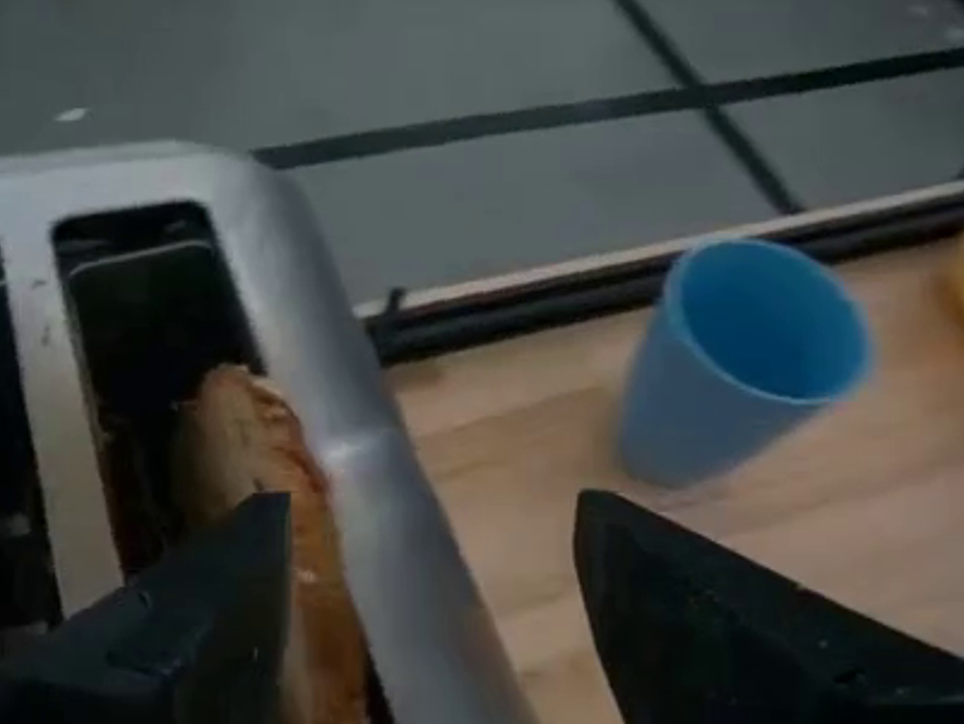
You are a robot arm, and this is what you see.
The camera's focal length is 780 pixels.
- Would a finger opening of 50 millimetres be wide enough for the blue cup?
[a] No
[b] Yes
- [a]
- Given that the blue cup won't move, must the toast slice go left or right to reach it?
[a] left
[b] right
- [b]
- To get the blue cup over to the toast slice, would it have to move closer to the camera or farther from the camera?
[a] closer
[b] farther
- [a]
